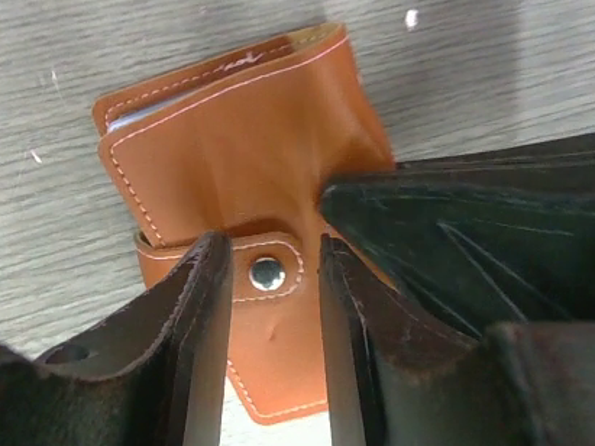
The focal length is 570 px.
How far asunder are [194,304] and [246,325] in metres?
0.069

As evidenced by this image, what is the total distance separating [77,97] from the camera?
0.150m

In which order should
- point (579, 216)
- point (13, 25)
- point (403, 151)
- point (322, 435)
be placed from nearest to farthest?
point (579, 216) → point (13, 25) → point (403, 151) → point (322, 435)

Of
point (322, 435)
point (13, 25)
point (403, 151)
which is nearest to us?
point (13, 25)

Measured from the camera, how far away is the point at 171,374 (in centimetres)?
7.3

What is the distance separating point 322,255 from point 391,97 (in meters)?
0.066

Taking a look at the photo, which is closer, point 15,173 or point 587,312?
point 587,312

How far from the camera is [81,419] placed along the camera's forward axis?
0.048 meters

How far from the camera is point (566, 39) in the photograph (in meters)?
0.180

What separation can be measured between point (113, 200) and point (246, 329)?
5.4 centimetres

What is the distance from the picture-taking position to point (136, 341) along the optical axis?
0.083m

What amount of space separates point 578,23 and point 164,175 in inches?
5.47

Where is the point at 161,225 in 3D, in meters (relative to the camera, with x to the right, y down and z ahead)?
(-0.037, 0.000, 0.154)

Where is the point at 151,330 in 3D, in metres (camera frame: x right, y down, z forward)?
(-0.022, 0.016, 0.087)

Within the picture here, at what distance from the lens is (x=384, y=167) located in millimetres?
155

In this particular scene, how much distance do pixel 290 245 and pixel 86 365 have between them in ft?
0.296

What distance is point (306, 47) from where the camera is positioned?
142mm

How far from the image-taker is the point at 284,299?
6.46 inches

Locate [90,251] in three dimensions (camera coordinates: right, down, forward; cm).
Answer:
(-6.1, 0.8, 16.8)

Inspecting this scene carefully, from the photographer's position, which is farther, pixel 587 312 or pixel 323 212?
pixel 323 212

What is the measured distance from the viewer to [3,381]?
36 mm

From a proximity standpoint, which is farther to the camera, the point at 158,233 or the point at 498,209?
the point at 158,233

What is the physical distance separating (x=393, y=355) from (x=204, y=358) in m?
0.040
